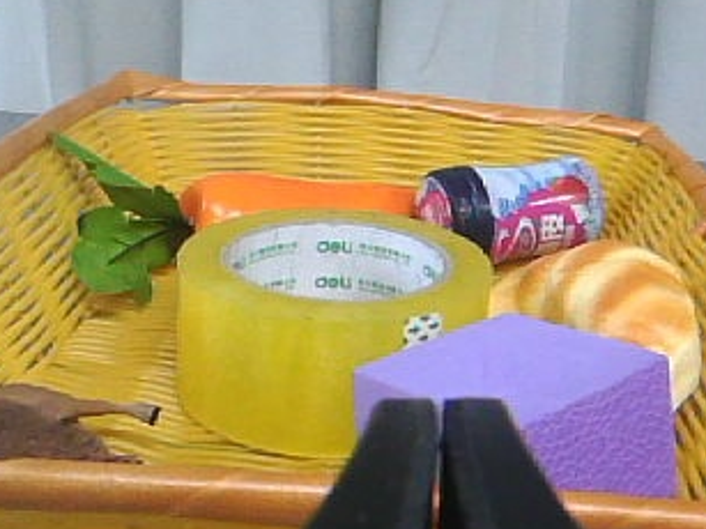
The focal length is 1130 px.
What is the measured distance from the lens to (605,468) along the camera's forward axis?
264mm

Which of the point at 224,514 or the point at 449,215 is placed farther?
the point at 449,215

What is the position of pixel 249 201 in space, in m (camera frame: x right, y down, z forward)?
(-0.044, -0.027, 0.484)

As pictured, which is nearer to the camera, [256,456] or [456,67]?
[256,456]

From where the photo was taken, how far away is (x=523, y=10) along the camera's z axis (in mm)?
698

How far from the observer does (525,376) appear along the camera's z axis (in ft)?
0.90

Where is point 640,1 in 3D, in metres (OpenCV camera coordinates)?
(0.185, -0.170, 0.712)

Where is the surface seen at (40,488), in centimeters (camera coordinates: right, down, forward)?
(-5.7, 4.1, 21.6)

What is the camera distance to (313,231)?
1.409ft

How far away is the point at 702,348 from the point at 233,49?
419mm

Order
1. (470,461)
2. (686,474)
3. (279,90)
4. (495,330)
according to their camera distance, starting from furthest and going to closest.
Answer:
(279,90)
(686,474)
(495,330)
(470,461)

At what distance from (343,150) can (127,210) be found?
0.14m

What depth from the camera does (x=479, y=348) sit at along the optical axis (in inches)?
11.66

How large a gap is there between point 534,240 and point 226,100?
0.17 meters

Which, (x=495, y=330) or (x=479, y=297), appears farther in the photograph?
(x=479, y=297)

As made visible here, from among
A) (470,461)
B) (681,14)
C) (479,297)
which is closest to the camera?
(470,461)

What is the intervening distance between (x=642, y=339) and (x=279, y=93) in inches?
10.85

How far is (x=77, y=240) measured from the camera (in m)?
0.45

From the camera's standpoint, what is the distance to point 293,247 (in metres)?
0.43

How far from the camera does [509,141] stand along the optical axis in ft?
1.86

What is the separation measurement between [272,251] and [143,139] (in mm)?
157

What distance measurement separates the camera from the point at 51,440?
0.995ft

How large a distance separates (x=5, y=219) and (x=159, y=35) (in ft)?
1.25
